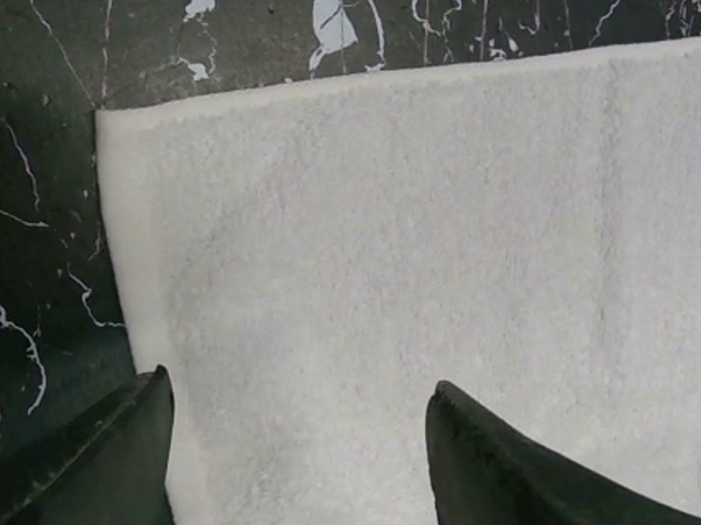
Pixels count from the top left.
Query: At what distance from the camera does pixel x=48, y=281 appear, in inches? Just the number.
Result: 8.0
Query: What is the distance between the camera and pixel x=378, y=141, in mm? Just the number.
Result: 238
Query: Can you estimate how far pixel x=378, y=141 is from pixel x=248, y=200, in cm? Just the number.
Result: 4.8
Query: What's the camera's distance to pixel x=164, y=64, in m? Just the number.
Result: 0.208
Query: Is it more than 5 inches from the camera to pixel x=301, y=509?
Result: Yes
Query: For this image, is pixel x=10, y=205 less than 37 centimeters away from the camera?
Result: Yes
